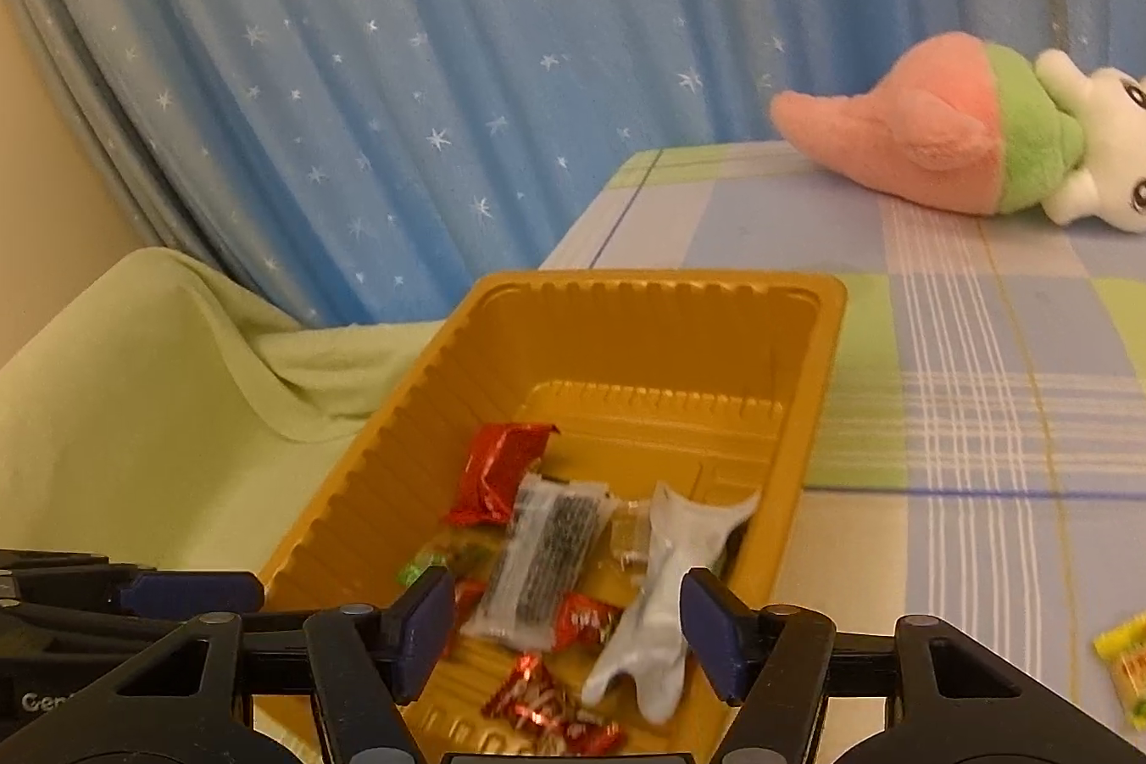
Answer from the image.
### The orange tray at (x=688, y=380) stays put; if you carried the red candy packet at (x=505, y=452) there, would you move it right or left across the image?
right

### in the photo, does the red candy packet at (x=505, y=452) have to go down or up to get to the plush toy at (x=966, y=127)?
up

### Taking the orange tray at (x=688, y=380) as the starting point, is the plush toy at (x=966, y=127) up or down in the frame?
up

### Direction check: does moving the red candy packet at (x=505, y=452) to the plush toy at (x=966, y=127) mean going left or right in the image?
right

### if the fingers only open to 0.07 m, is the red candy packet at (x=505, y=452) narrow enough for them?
Yes.

